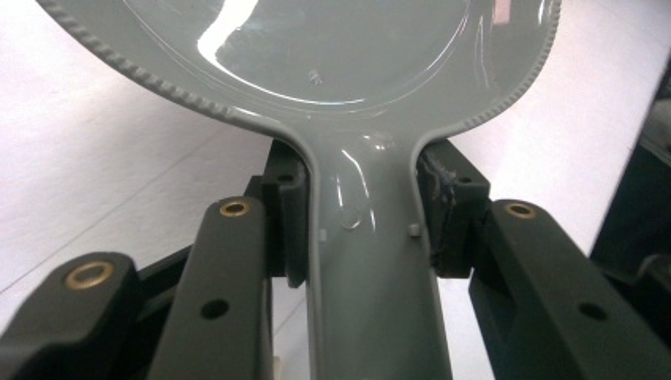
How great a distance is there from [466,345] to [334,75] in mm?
134

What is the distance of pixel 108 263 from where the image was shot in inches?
2.39

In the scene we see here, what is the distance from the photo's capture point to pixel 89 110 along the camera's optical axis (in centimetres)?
17.8

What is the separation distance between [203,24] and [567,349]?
0.389 feet

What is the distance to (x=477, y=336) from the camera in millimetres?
162

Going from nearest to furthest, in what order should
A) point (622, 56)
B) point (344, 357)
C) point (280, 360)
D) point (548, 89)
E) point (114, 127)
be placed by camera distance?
1. point (344, 357)
2. point (280, 360)
3. point (114, 127)
4. point (548, 89)
5. point (622, 56)

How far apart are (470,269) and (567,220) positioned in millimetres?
152

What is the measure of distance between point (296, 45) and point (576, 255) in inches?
3.81

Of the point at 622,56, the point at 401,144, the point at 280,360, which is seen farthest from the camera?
the point at 622,56

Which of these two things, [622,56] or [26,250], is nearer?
[26,250]

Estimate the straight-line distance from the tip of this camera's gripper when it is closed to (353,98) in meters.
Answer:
0.03

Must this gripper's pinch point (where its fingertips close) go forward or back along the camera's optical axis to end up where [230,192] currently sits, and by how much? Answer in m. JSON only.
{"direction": "forward", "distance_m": 0.065}

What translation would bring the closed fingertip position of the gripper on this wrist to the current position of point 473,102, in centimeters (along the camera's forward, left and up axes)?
(1.1, -4.3, 2.6)

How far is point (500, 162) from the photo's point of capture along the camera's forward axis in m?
0.21

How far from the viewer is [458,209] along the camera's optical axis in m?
0.08

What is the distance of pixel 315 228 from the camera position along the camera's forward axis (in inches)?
3.48

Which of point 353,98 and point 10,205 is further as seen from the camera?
point 10,205

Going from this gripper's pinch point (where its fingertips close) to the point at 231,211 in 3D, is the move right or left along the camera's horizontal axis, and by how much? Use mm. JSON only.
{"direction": "left", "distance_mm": 29}

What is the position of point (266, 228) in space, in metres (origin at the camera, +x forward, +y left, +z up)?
(0.073, 0.015, -0.008)

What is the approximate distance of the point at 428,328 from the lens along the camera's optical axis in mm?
82

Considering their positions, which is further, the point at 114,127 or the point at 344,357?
the point at 114,127

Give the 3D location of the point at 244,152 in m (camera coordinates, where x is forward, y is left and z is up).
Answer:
(0.184, 0.049, 0.020)

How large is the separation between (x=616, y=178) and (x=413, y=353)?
0.22 meters

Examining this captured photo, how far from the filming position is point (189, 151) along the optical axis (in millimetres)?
178

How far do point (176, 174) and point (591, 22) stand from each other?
0.36m

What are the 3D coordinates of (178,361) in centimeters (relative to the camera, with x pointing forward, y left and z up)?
(4.6, 2.1, -2.3)

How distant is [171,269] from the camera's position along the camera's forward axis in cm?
7.3
